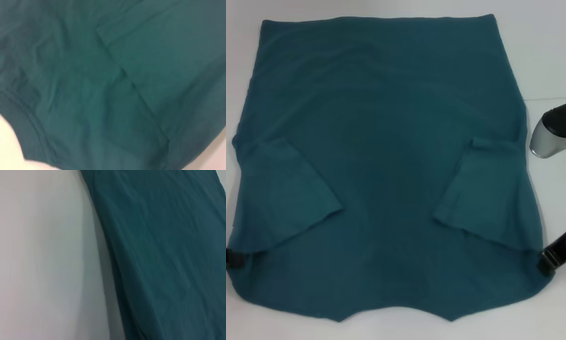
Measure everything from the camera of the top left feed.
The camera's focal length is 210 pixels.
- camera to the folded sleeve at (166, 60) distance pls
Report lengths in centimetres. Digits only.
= 21.7
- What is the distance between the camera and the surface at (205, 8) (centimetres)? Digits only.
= 22.3
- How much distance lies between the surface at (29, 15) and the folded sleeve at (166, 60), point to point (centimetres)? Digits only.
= 16.1
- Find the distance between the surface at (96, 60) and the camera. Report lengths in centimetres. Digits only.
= 22.8
